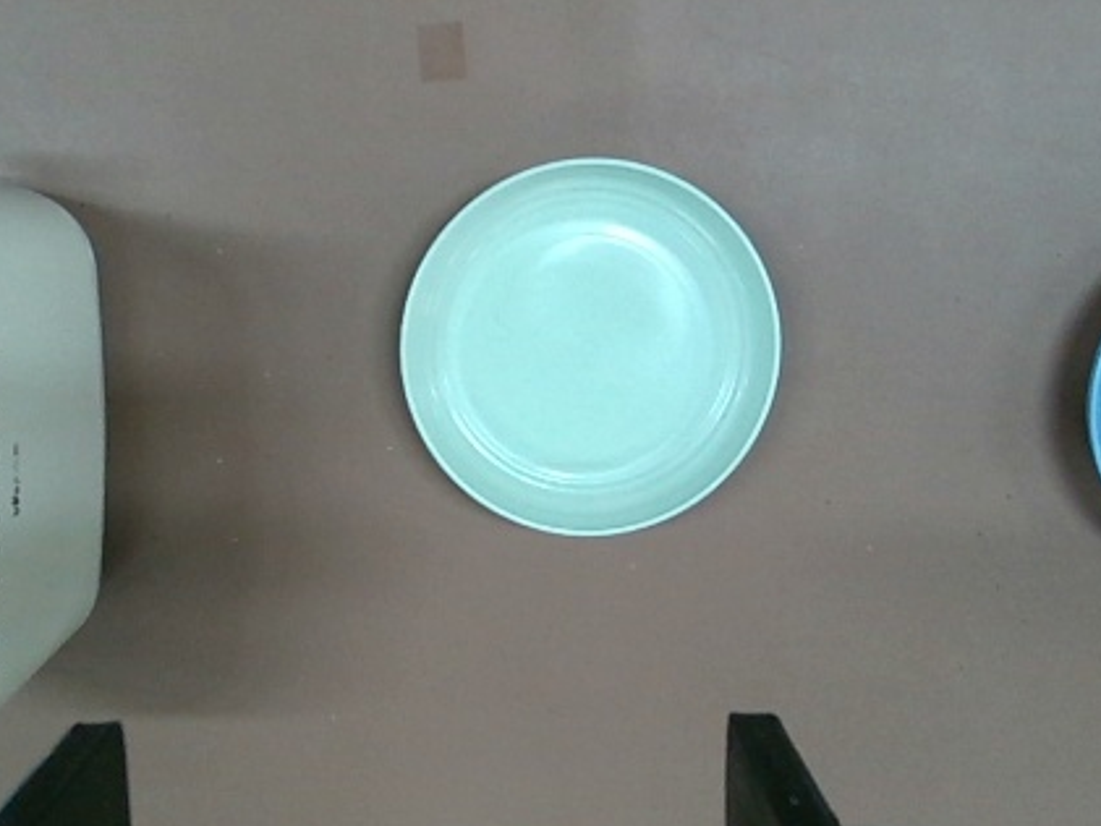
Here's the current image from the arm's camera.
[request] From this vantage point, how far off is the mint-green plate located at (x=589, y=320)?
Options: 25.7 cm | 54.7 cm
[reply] 54.7 cm
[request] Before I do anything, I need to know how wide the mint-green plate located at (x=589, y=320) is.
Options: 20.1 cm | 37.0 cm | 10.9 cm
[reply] 20.1 cm
